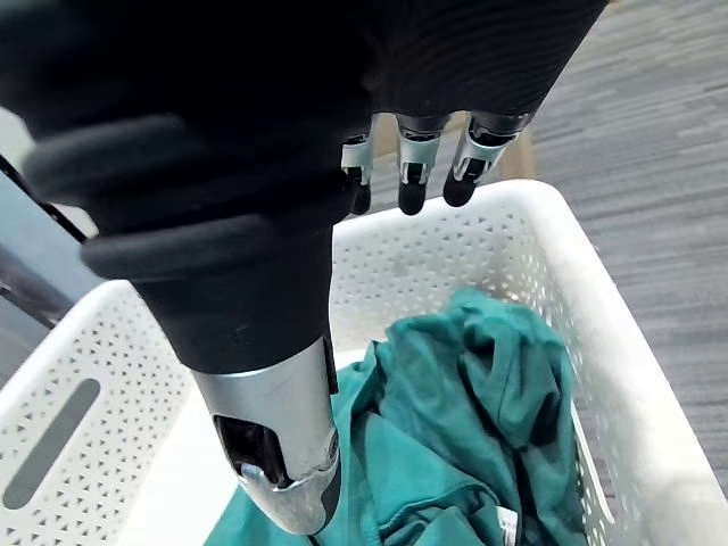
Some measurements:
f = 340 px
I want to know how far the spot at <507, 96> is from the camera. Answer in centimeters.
roughly 7.6 centimetres

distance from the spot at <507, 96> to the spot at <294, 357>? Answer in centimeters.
roughly 7.3 centimetres

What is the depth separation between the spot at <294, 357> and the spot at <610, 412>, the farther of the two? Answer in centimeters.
roughly 6.7 centimetres

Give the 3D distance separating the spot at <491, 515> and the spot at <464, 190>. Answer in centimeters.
roughly 15.3 centimetres

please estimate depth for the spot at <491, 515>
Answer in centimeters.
roughly 15.8 centimetres

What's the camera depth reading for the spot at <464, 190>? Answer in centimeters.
roughly 16.8 centimetres

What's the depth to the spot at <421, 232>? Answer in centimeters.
roughly 25.4 centimetres

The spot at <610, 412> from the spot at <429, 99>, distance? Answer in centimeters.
roughly 13.6 centimetres

